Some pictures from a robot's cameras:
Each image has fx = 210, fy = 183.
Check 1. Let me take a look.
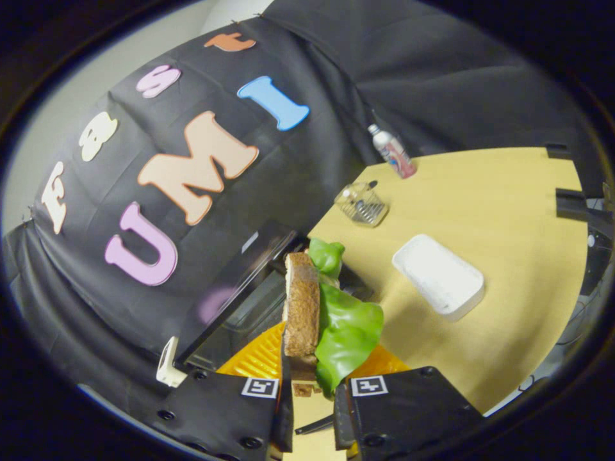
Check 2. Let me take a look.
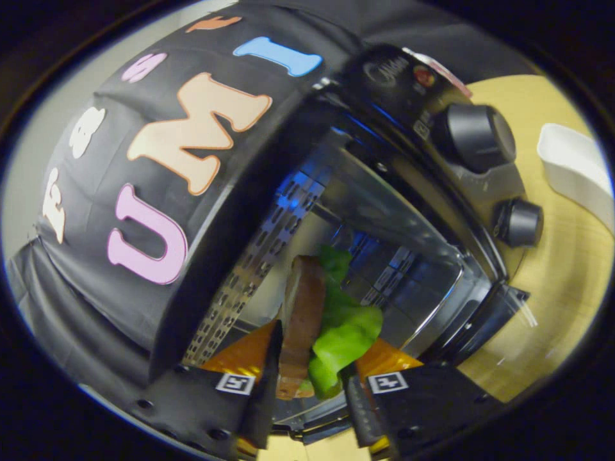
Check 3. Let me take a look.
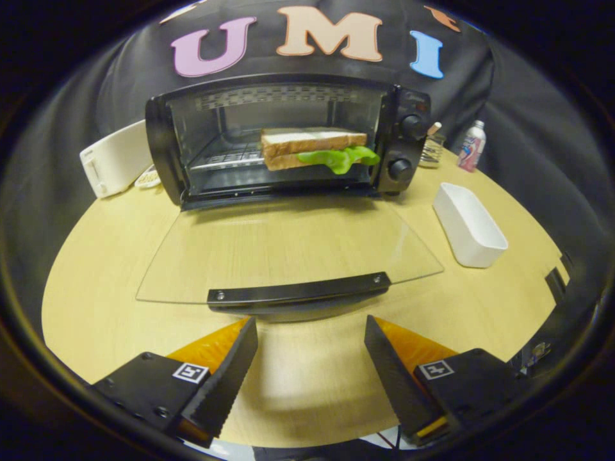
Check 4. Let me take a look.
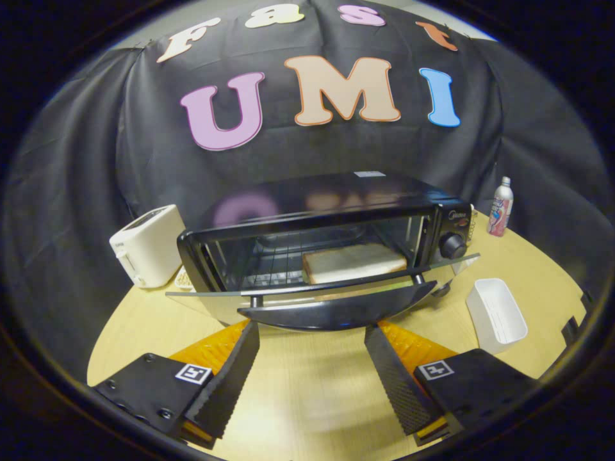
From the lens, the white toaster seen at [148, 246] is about 0.351 meters away.
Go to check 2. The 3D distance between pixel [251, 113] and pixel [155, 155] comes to 0.293 meters.
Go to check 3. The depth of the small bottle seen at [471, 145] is 0.405 meters.
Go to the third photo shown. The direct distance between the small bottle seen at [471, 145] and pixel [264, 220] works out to 0.594 meters.
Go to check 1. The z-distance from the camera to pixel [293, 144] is 0.713 meters.
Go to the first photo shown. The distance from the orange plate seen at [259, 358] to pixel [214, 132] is 0.756 meters.
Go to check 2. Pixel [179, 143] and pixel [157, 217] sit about 0.236 meters from each other.
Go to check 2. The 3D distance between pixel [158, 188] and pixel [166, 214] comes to 0.085 meters.
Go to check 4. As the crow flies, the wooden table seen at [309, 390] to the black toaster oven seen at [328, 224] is 0.212 meters.
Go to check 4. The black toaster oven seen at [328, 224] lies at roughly 0.180 meters from the camera.
